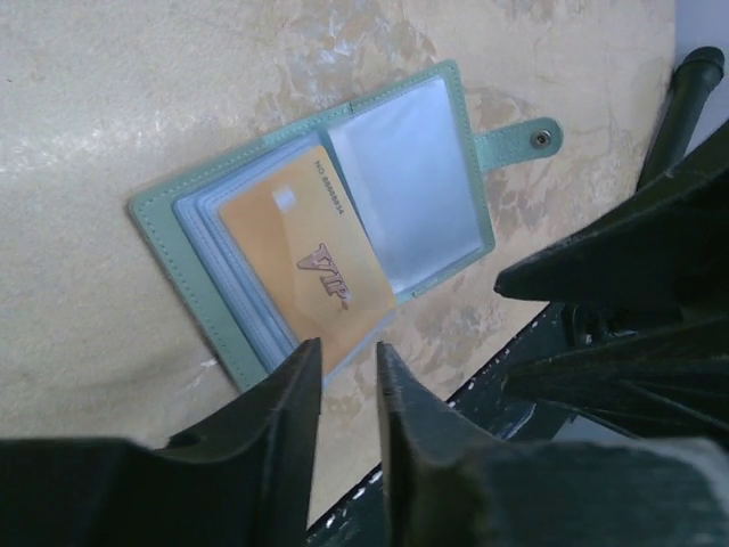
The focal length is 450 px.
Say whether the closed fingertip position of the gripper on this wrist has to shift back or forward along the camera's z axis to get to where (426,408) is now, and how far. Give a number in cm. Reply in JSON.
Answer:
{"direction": "back", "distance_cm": 5.9}

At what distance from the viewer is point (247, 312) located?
0.170m

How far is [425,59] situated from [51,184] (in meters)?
0.189

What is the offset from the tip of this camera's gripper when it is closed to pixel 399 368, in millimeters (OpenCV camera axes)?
(15, -1, -33)

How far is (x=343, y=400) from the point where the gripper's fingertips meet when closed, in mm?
84

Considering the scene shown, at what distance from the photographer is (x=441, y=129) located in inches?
8.35

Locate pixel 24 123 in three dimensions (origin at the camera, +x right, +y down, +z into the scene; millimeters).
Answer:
(-101, -45, 128)

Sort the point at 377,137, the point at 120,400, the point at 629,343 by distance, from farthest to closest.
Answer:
the point at 377,137 → the point at 120,400 → the point at 629,343

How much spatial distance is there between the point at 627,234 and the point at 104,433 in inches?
7.67

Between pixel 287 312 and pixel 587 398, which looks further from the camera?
pixel 287 312

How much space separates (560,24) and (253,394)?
370 millimetres

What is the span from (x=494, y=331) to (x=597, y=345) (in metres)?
0.179

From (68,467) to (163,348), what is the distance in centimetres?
14.1

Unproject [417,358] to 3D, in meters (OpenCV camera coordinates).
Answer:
(0.027, 0.047, 0.260)

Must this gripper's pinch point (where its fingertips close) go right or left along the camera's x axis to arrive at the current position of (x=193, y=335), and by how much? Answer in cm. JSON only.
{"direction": "left", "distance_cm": 6.0}

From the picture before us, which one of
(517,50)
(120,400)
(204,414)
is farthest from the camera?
(517,50)

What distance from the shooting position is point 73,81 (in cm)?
13.5

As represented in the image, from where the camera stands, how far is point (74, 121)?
136 millimetres

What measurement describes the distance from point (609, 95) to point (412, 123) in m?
0.315

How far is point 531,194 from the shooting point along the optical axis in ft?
1.092

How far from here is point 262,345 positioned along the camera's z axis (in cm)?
17.5

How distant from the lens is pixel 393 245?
8.49 inches

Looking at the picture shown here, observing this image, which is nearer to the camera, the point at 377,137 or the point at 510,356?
the point at 377,137

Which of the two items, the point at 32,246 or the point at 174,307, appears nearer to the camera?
the point at 32,246

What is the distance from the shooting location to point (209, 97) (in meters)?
0.163

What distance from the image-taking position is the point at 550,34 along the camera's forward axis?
33.0cm

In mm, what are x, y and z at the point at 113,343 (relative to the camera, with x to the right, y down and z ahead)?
(-88, 22, 149)
